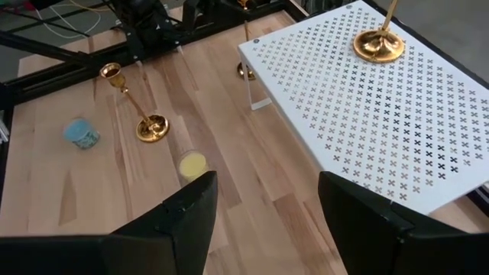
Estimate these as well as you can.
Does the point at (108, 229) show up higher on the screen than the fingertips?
no
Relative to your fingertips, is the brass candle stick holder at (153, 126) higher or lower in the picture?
higher
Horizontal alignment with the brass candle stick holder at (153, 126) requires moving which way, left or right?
left
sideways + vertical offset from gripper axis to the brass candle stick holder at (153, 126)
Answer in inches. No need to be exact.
left 8, down 4
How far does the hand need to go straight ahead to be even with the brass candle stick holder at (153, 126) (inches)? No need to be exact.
15
